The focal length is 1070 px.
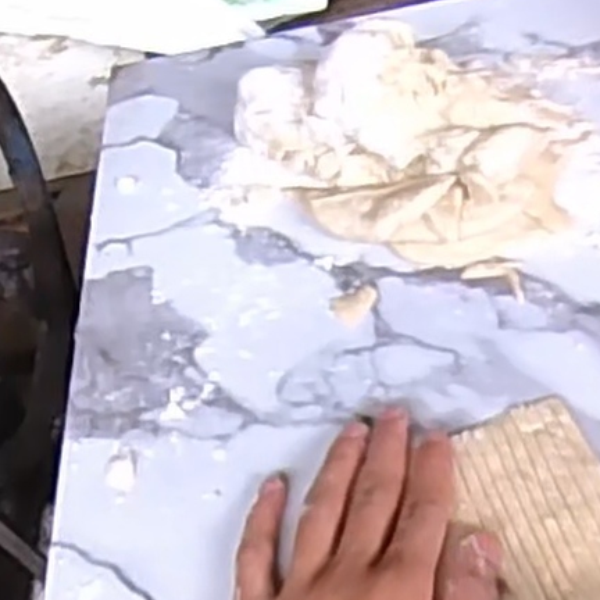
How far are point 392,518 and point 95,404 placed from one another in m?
0.168

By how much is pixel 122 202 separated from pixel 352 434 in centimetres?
22.3

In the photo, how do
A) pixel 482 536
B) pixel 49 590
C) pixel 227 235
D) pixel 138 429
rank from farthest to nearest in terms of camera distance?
pixel 227 235 > pixel 138 429 > pixel 49 590 > pixel 482 536

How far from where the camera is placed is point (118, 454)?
19.33 inches

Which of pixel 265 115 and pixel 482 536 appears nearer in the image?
pixel 482 536

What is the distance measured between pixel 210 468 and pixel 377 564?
0.108m

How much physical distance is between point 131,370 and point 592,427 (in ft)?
0.722

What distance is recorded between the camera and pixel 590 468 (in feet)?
1.417

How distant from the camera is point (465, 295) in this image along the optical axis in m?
0.511

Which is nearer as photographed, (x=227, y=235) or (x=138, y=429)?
(x=138, y=429)

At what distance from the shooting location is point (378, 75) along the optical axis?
54.0 centimetres

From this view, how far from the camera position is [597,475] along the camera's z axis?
0.429 meters

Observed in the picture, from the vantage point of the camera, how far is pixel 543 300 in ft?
1.639

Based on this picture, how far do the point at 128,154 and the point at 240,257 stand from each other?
126mm

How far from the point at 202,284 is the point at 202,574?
0.165 meters

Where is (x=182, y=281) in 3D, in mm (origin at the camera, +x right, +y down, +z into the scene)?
(-61, -10, 560)

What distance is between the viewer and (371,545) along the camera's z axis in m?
0.407

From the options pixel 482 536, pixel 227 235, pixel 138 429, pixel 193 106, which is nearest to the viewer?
pixel 482 536

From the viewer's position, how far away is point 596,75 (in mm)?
602

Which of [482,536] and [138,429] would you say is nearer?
[482,536]

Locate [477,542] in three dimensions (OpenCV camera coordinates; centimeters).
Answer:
(6.7, 9.1, 40.6)

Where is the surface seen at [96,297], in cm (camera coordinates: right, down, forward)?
(-10.6, -0.2, 56.7)

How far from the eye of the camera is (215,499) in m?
0.464
